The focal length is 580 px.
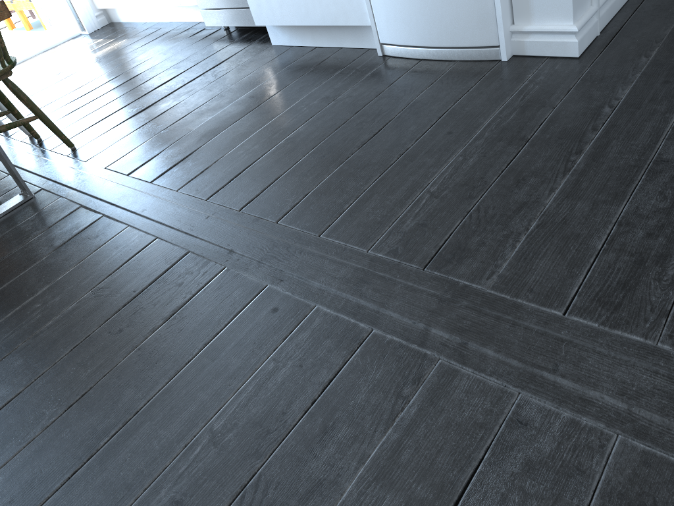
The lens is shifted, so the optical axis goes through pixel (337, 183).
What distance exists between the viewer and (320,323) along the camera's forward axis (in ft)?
4.42

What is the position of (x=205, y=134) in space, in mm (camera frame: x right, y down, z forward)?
(-550, -204, 2414)

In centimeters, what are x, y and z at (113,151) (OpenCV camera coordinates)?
(-97, -14, 253)

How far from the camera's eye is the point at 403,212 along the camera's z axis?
1624 mm

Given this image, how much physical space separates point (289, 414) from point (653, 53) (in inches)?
67.3

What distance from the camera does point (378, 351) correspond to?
124 cm

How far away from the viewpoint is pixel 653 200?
4.57 feet

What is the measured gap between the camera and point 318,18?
2751 mm

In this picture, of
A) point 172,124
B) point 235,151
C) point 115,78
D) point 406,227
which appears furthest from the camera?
point 115,78

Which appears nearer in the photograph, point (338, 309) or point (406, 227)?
point (338, 309)

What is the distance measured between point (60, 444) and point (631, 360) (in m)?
1.18

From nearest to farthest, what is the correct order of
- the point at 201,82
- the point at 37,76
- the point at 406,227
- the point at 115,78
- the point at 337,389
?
the point at 337,389 < the point at 406,227 < the point at 201,82 < the point at 115,78 < the point at 37,76

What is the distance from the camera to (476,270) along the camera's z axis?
53.5 inches

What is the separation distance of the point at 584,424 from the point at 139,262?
1.29m

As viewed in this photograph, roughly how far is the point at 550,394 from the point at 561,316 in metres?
0.19

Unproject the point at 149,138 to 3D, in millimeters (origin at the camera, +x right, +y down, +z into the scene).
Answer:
(-823, -201, 2549)

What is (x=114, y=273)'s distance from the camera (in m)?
1.74

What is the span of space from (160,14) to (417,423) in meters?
3.95

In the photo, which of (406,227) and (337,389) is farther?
(406,227)

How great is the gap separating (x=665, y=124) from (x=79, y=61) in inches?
144

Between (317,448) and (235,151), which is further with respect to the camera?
(235,151)

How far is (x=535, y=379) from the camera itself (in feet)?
3.55

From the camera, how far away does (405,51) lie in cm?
251
